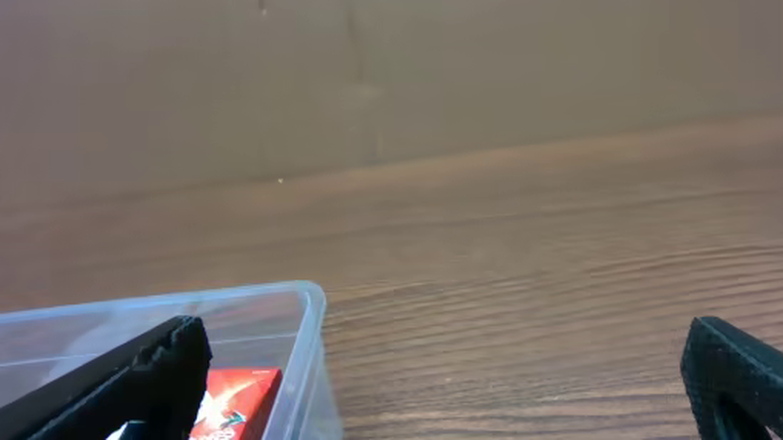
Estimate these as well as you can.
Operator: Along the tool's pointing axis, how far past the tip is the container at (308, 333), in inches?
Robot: 4.5in.
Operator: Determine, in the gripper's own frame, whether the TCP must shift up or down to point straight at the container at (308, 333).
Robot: Down.
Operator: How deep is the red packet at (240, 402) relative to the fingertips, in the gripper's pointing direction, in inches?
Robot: 3.8in.
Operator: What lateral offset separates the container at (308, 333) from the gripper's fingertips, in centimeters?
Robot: 6.4cm to the left.
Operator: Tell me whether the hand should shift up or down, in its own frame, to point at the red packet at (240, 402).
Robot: Down.
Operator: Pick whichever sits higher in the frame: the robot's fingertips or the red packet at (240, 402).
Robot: The robot's fingertips.
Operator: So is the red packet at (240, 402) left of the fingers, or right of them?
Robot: Left.
